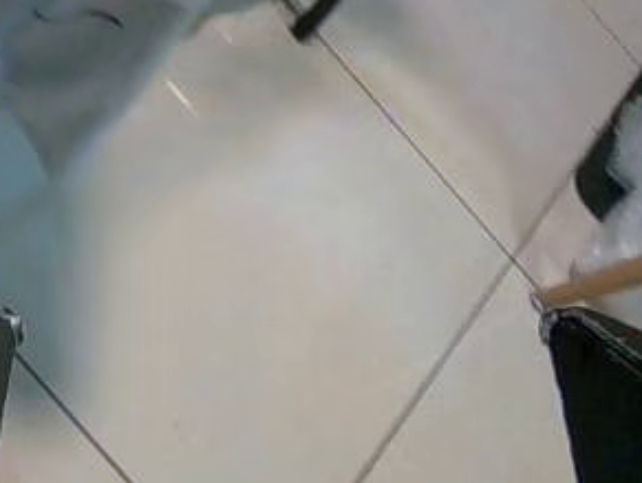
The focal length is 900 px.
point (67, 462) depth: 75.8 centimeters
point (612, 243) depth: 123.8 centimeters
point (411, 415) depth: 97.3 centimeters
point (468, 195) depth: 117.0 centimeters
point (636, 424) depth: 9.4 centimeters
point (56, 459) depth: 75.4 centimeters
